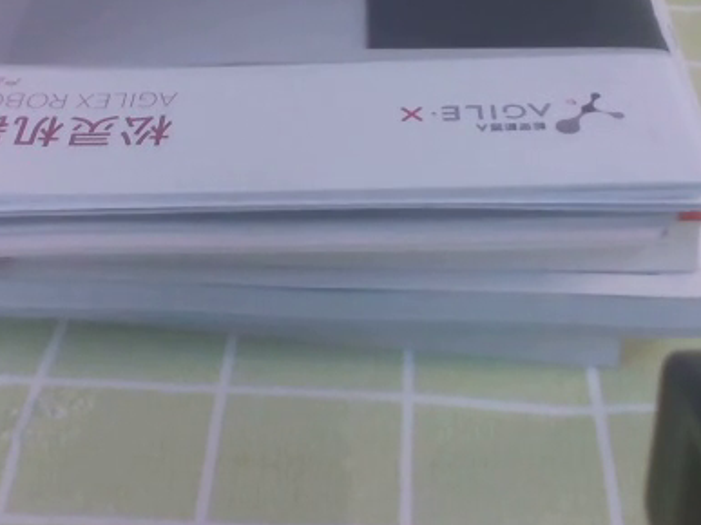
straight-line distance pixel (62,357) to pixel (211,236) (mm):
67
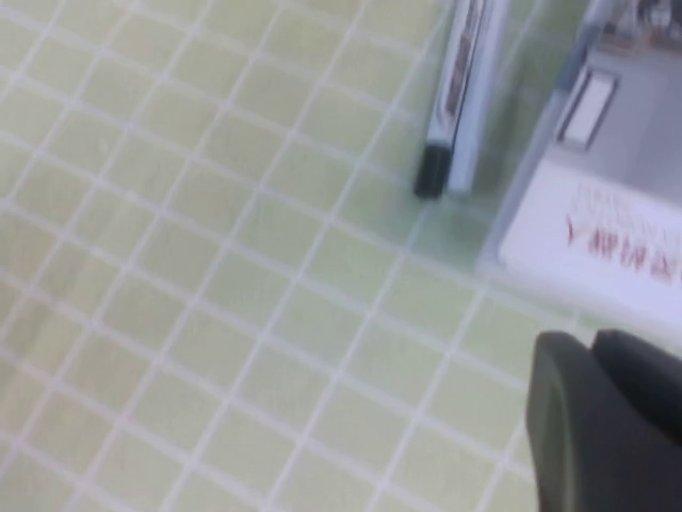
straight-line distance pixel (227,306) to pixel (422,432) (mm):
128
